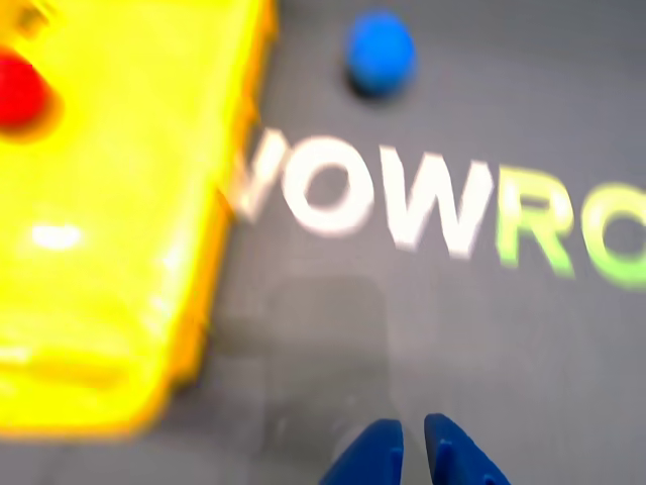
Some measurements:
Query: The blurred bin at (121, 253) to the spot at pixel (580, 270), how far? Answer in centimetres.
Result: 22.2 centimetres.
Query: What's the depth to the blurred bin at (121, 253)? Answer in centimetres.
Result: 17.1 centimetres.
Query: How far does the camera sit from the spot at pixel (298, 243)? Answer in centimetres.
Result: 17.2 centimetres.
